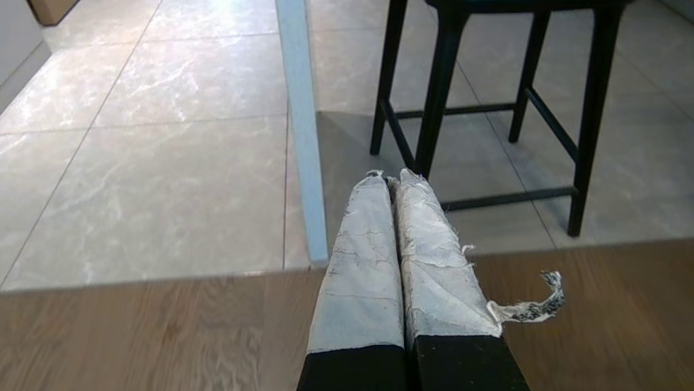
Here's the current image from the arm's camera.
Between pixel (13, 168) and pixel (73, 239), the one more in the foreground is pixel (73, 239).
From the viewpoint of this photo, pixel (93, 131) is 4.5ft away.
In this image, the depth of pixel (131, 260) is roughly 3.3ft.
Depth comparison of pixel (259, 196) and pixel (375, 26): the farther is pixel (375, 26).
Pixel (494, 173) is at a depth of 3.9ft.
